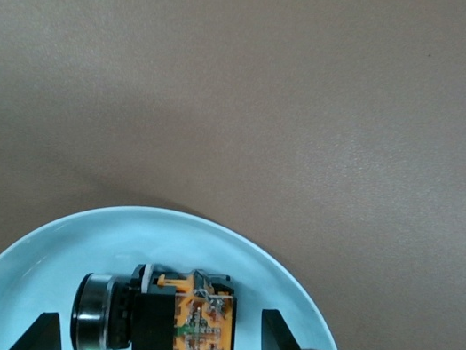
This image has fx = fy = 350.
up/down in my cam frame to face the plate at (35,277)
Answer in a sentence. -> Go up.
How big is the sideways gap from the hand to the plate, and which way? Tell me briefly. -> From here, 6.4cm left.
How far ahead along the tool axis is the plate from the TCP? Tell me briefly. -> Approx. 0.7cm.
